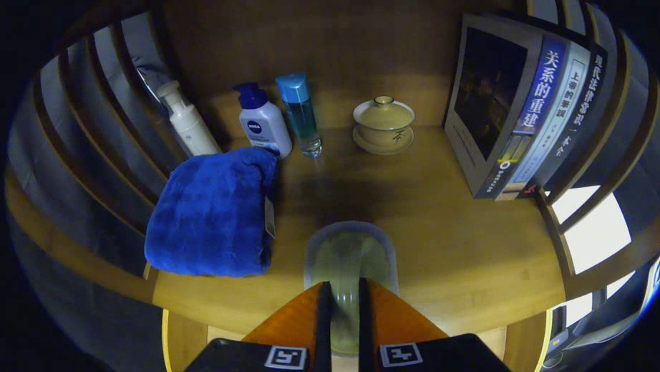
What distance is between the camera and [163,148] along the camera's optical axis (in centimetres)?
26.5

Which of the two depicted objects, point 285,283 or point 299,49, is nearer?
point 285,283

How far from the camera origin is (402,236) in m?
0.229

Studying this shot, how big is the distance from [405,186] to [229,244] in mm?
208

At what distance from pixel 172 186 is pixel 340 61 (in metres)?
0.278

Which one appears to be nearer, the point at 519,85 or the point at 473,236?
the point at 519,85

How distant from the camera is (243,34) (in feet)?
0.742

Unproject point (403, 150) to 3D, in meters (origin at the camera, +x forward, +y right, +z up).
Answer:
(0.313, 0.102, 0.058)

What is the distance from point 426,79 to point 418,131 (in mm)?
96

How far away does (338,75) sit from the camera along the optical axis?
28.5 centimetres

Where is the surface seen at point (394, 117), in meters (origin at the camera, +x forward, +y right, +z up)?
(0.263, 0.076, 0.095)

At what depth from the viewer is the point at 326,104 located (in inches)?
12.93

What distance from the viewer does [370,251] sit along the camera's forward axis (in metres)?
0.154

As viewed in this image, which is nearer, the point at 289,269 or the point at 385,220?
the point at 289,269

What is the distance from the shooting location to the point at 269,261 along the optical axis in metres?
0.226

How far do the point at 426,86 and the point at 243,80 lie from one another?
26.2 cm

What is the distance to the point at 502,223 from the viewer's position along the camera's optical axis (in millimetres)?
214

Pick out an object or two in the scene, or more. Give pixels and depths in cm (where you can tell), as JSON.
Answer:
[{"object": "clear glass cup", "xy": [348, 261]}, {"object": "wooden countertop", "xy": [452, 247], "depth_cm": 21.0}, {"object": "folded blue towel", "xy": [212, 215], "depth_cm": 21.3}]
